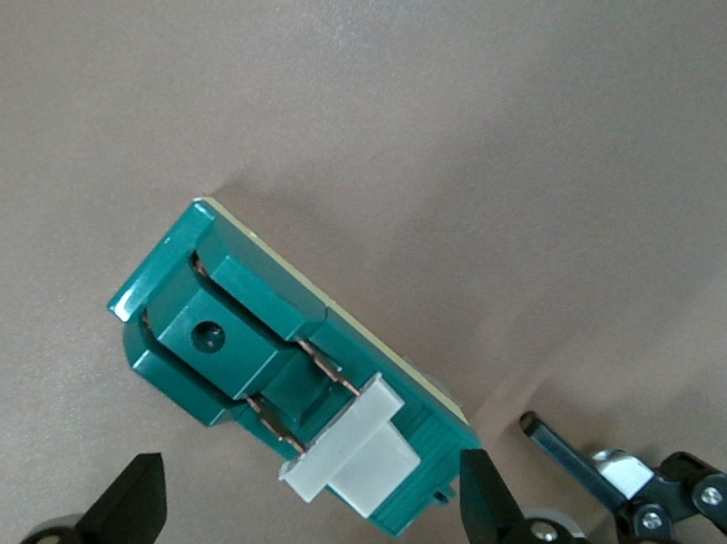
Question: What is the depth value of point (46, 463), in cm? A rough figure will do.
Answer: 18 cm

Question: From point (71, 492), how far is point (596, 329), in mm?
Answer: 203 mm

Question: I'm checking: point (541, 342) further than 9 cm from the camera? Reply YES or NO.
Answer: YES

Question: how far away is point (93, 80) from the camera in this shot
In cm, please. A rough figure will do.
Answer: 16 cm

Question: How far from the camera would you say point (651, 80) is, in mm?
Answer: 175 mm

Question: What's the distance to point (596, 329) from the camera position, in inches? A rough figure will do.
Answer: 7 in

